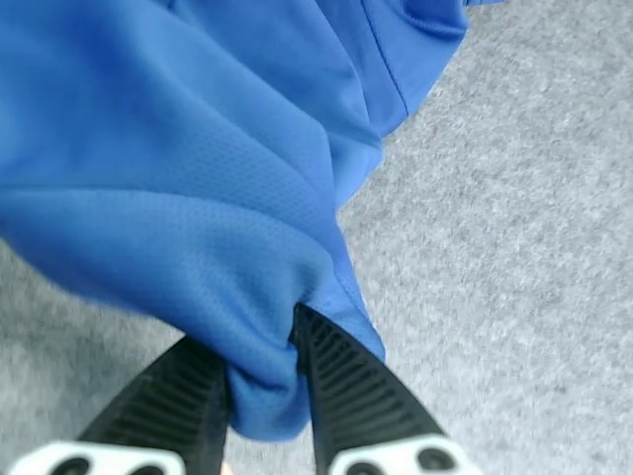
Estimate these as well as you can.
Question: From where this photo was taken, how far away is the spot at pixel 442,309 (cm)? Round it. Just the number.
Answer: 27

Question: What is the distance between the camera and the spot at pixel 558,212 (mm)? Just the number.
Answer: 272

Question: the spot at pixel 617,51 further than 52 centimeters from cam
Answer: No.

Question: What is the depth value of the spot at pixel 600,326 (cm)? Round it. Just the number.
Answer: 29

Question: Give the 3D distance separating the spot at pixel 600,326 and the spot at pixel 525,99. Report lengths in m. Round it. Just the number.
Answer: 0.16

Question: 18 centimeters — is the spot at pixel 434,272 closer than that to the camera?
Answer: No.

